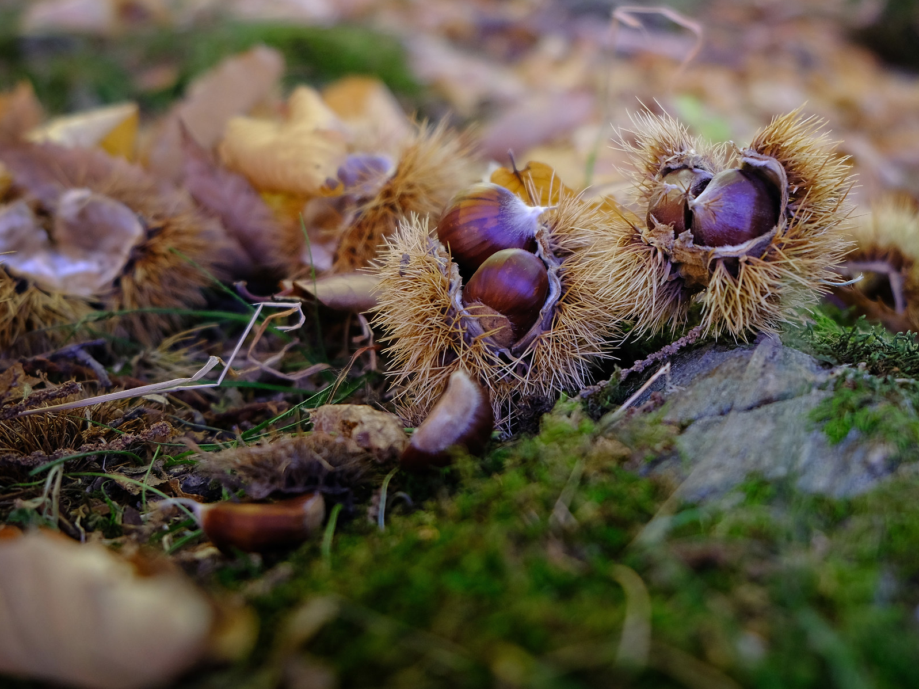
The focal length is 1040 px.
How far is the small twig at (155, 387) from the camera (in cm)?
33.3
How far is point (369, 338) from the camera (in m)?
0.342
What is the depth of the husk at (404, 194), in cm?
44.0
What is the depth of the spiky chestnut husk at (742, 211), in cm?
37.2
